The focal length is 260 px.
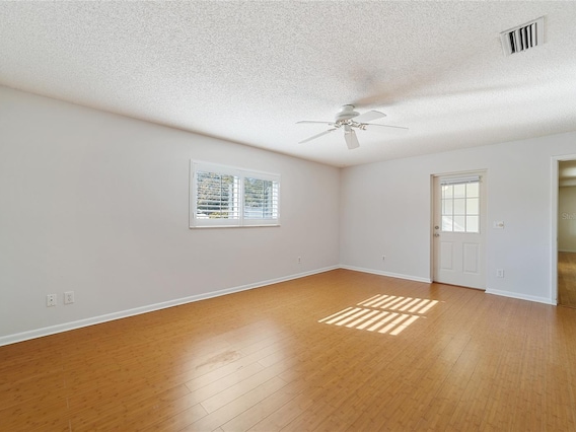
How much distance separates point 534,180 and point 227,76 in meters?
4.89

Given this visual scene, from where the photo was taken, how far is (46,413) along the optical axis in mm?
1617

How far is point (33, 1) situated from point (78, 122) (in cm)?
165

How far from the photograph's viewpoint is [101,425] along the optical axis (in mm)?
1542

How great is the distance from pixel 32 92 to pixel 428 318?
17.1 ft

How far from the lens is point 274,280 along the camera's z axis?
5.10 metres

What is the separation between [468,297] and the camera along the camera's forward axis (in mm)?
4395

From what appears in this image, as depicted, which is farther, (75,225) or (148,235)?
(148,235)

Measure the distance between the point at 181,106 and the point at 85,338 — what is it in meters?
2.72

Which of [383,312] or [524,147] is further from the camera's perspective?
[524,147]

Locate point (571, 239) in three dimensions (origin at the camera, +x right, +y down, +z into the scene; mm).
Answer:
(8400, 710, 8278)

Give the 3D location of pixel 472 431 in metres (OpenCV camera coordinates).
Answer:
(1.10, 1.30, 1.64)

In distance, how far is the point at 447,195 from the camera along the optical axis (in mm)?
5323

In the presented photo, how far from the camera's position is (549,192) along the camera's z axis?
419 cm

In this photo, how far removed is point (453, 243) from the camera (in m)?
5.20

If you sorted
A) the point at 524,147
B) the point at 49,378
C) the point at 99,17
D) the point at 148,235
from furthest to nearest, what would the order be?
the point at 524,147, the point at 148,235, the point at 49,378, the point at 99,17

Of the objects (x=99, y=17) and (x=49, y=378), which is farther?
(x=49, y=378)

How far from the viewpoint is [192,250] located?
3.88m

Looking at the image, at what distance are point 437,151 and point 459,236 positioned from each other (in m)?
1.68

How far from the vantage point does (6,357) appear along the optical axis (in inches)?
87.0

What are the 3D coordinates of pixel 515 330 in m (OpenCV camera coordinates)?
(2.61, 1.32, 3.17)

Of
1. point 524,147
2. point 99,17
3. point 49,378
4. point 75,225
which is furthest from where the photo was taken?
point 524,147

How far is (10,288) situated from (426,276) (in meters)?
6.27
